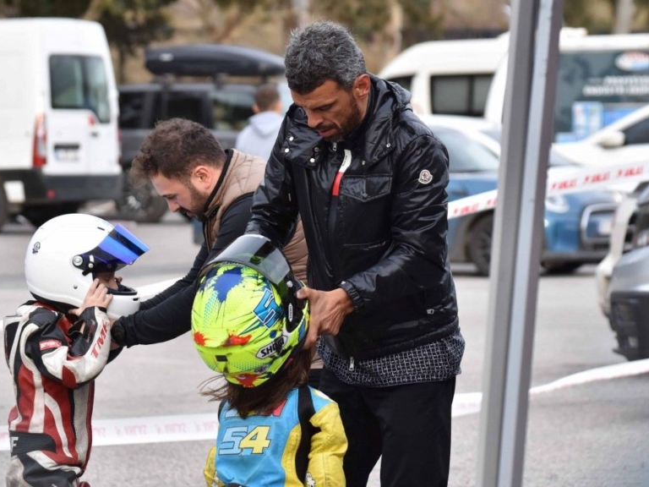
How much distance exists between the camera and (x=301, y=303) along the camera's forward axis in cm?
583

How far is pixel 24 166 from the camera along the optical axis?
33615 mm

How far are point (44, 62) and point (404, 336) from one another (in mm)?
27461

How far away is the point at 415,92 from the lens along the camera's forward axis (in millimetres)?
41529

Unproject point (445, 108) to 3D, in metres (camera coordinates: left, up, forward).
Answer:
(-2.18, 2.42, 42.19)

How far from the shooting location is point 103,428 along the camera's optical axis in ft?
36.6

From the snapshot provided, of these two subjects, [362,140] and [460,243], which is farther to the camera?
[460,243]

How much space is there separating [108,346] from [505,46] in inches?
1385

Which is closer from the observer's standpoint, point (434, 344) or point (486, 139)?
point (434, 344)

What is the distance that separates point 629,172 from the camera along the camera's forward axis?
14.7 metres

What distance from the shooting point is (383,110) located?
19.4 ft

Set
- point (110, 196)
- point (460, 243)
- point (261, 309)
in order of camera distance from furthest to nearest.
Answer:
1. point (110, 196)
2. point (460, 243)
3. point (261, 309)

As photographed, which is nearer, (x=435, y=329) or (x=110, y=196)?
(x=435, y=329)

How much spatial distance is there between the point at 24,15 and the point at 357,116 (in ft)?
171

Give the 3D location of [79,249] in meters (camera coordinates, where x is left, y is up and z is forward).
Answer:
(0.69, -0.02, 6.61)

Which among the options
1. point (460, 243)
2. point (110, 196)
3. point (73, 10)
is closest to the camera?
point (460, 243)

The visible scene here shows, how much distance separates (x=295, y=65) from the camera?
5.72m

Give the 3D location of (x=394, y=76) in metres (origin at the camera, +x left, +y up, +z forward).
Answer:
(-1.27, 3.03, 42.70)

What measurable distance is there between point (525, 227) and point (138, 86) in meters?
34.8

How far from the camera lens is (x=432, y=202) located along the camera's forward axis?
582 centimetres

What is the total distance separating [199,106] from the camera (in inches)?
1493

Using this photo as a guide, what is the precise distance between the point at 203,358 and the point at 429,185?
29.0 inches

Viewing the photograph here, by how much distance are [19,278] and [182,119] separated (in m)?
16.9
